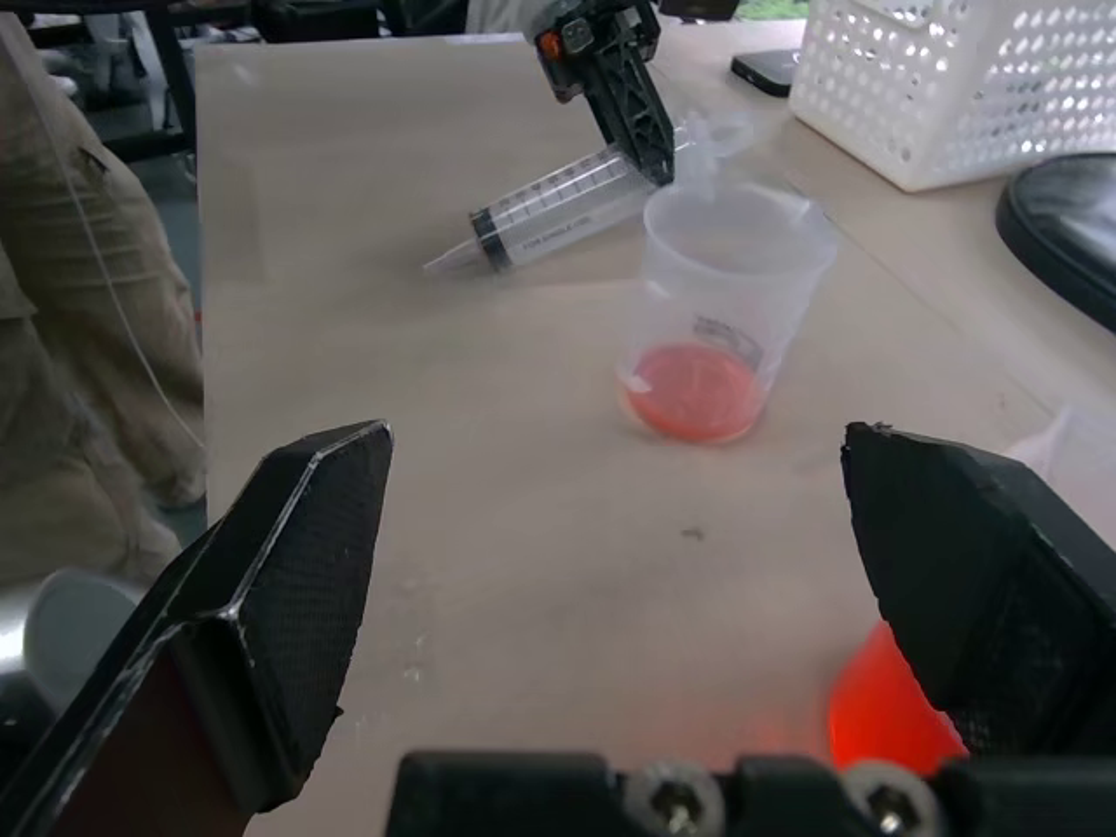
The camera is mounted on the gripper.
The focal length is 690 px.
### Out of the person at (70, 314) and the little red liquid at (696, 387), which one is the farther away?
The person

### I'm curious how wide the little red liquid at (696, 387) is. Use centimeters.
Approx. 5.7 cm

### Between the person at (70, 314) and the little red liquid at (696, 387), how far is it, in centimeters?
Approx. 81.7 cm

